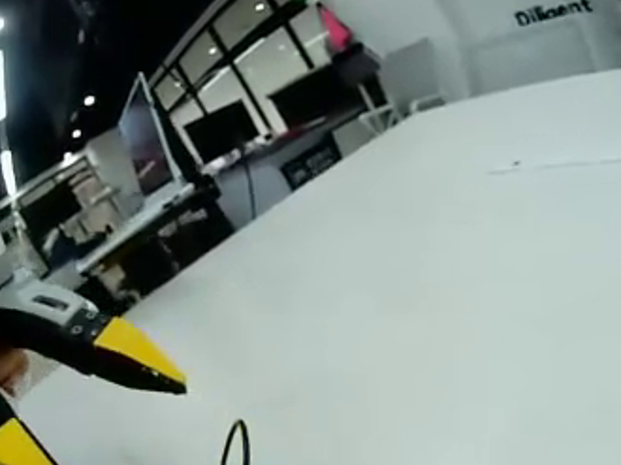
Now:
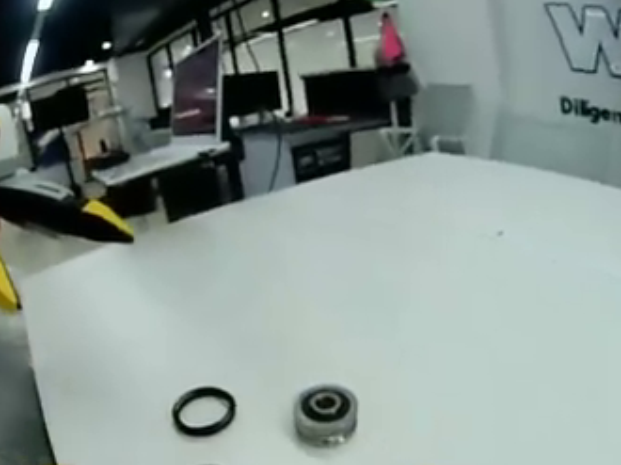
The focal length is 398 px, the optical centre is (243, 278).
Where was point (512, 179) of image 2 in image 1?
[503, 106]
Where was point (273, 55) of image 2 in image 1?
[235, 87]
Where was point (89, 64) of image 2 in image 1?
[68, 157]
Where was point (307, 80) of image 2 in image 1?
[275, 98]
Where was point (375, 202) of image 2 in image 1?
[365, 187]
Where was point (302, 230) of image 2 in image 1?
[289, 249]
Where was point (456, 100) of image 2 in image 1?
[419, 58]
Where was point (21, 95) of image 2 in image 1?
[14, 207]
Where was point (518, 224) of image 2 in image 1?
[528, 147]
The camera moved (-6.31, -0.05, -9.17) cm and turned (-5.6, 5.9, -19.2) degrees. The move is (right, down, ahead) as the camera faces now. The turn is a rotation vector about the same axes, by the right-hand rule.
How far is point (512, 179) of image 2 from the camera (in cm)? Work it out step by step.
Match in image 1: (503, 106)
Lens distortion: too large to triangulate
Depth ~ 75.7 cm
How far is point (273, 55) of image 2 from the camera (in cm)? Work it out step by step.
Match in image 1: (235, 87)
Lens distortion: too large to triangulate
Depth ~ 400.6 cm
